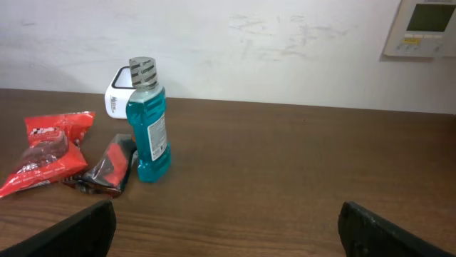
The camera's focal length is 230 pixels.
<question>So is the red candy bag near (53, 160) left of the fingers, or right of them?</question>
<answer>left</answer>
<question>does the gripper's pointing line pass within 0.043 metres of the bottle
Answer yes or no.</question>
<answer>no</answer>
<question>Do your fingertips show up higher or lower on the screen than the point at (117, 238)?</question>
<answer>higher</answer>
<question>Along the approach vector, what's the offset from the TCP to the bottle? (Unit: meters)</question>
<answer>about 0.200 metres</answer>
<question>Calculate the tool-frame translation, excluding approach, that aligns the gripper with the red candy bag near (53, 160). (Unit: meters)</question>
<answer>0.246 metres left, 0.106 metres down</answer>
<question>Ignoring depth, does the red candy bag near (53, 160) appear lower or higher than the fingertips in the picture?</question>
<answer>higher</answer>
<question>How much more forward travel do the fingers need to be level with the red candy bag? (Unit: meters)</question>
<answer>about 0.201 metres</answer>
